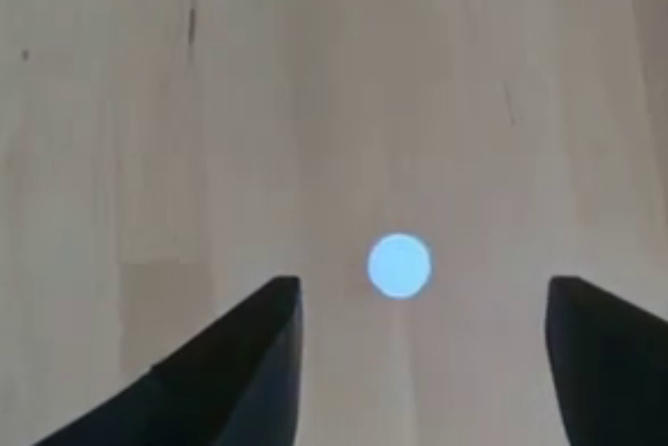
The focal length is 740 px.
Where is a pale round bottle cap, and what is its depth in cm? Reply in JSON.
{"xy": [398, 265], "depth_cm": 37.8}
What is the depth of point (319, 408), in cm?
36.6
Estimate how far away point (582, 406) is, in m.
0.091
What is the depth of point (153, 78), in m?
0.389
